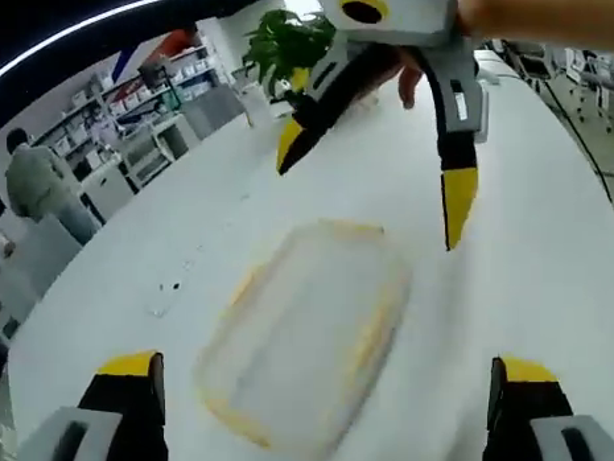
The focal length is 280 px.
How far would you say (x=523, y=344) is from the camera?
0.168 metres

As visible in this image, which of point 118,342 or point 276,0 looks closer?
point 118,342

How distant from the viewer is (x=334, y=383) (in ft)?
0.687

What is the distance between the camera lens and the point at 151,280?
413mm

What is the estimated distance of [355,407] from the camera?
0.187 metres

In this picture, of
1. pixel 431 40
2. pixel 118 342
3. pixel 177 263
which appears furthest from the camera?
pixel 177 263

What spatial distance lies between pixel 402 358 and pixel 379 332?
1.35 inches

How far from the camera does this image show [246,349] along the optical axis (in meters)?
0.264

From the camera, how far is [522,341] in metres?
0.170

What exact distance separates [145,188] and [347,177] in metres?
0.774

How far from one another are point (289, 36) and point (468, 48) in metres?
0.518

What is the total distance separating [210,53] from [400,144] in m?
7.017

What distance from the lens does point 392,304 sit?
0.826 ft

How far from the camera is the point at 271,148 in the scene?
2.248 feet

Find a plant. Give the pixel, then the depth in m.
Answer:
[288, 35], 0.515 m

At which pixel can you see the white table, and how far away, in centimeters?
(545, 285), 19.3 centimeters

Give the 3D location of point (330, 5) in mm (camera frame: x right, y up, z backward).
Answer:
(11, 132, -124)

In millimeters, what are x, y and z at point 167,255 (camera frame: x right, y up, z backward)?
(-253, -45, -458)

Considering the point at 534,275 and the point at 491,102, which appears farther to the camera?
the point at 491,102
